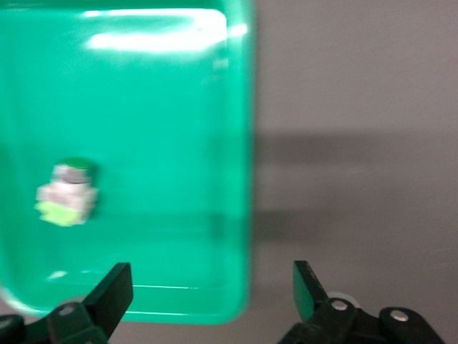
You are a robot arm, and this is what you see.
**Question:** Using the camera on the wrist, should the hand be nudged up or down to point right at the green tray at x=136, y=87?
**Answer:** up

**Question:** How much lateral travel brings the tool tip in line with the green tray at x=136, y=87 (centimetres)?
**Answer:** left by 7.7 centimeters

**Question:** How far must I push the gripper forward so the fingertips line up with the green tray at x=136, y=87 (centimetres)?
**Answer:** about 10.1 centimeters

